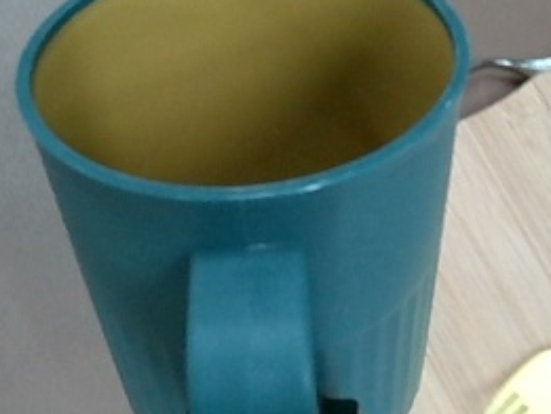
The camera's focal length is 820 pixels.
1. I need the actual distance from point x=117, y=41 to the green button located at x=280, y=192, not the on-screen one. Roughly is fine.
Can't see any green button
2. Find the cup. Give the pixel, then the depth in cm.
x=254, y=201, 12 centimeters
